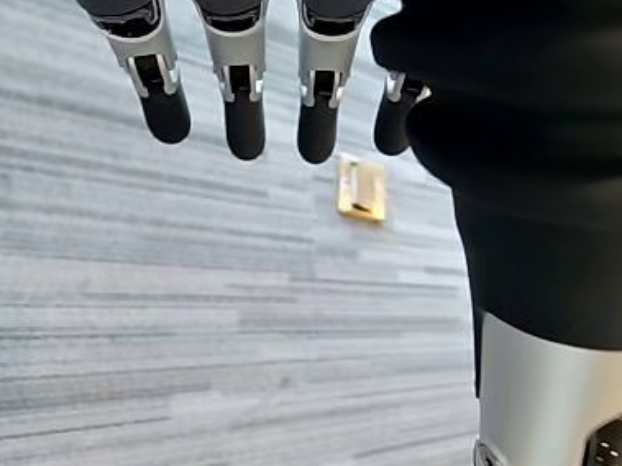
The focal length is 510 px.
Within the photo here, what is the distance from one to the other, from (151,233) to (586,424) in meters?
0.653

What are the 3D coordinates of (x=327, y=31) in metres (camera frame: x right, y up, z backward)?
(0.004, 0.055, -0.143)

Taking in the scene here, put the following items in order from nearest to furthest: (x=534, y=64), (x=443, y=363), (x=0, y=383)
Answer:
(x=534, y=64) → (x=0, y=383) → (x=443, y=363)

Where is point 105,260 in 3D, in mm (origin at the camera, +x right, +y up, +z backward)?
(-256, -33, -624)

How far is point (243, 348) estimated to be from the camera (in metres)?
0.731

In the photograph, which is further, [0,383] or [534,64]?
[0,383]

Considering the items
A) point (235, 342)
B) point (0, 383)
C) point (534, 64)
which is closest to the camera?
point (534, 64)

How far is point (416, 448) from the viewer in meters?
0.915

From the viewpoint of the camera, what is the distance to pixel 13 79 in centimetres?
59.6

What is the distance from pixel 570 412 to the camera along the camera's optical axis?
63mm

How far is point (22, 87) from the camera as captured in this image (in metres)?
0.600

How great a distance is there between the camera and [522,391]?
0.065 meters

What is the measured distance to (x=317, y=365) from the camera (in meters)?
0.809

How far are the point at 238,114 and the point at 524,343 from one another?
0.139 m

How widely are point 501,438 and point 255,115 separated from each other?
0.138m

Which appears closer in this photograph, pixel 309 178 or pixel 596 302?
pixel 596 302

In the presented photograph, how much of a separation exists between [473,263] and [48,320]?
60.9cm

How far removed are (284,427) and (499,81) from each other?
2.521 ft

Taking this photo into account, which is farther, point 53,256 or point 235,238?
point 235,238

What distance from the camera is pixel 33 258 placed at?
1.878 ft

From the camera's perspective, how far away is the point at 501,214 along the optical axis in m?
0.057

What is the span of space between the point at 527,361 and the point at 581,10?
0.038 m

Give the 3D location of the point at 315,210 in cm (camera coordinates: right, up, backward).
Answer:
(0.7, 3.7, -85.3)
